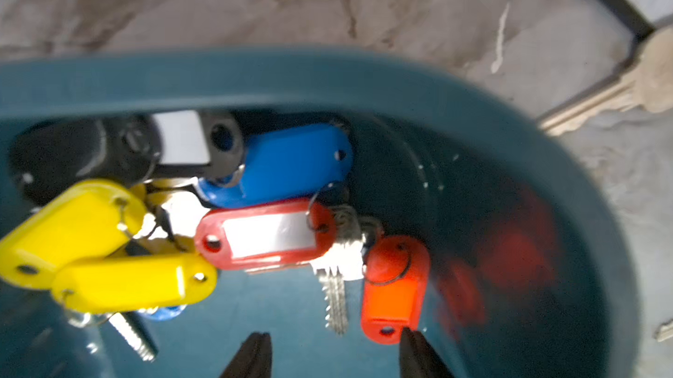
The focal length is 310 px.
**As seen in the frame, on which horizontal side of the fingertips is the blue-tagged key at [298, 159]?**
Left

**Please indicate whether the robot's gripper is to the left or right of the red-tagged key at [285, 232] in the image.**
Right

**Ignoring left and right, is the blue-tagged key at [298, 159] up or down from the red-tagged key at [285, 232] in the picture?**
Up

